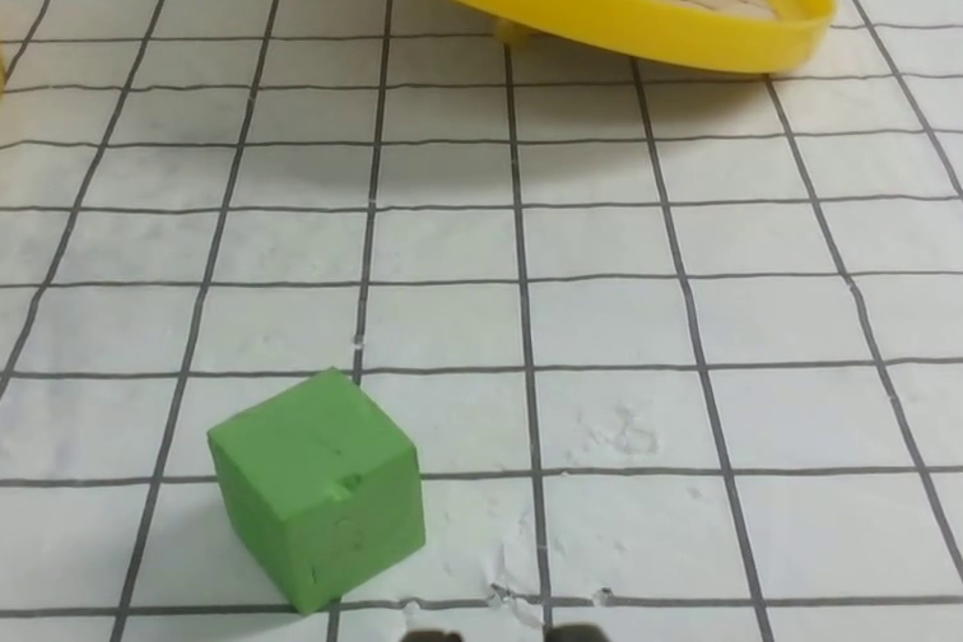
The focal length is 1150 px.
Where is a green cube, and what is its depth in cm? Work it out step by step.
Pixel: (312, 454)
Edge pixels: (271, 399), (376, 573)
Size in the image = √((376 − 271)² + (573 − 399)²) = 203 px
True size ≈ 4.7 cm
Depth = focal length × true size ÷ size in the image = 1150 × 4.7 ÷ 203 = 26.6 cm
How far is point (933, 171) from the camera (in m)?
0.387
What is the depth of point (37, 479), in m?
0.294
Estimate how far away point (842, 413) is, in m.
0.305
